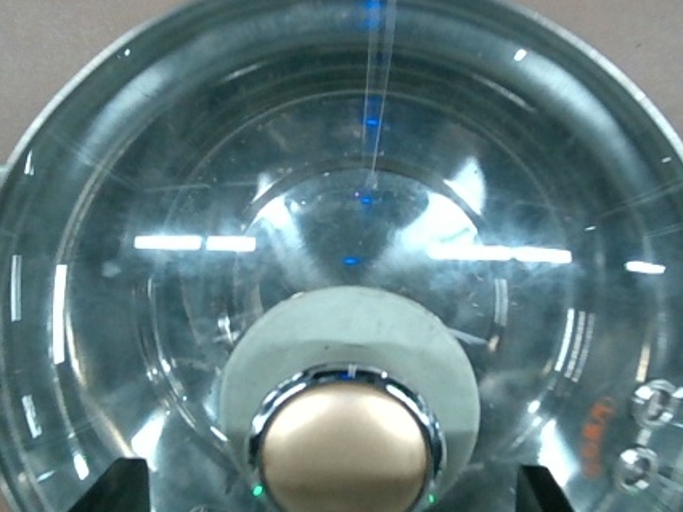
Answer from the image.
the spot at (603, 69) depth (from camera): 178 mm.
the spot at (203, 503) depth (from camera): 238 mm.
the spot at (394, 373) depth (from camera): 151 mm.
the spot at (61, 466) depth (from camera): 213 mm.
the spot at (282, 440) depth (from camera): 147 mm.
